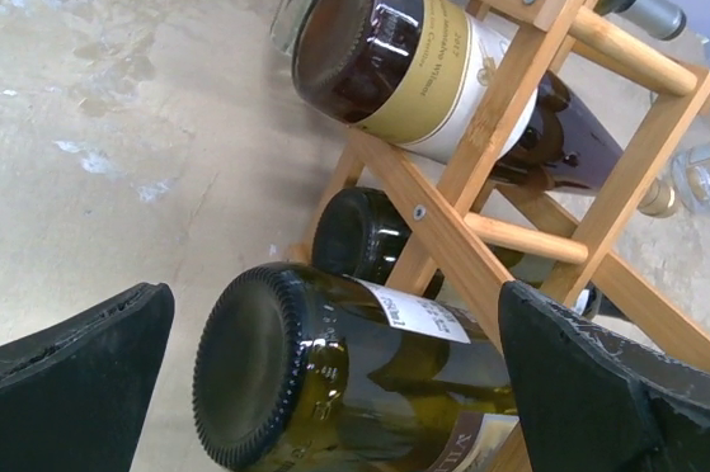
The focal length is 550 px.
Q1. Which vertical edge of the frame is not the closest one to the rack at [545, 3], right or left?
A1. left

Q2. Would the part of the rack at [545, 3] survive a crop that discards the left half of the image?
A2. yes

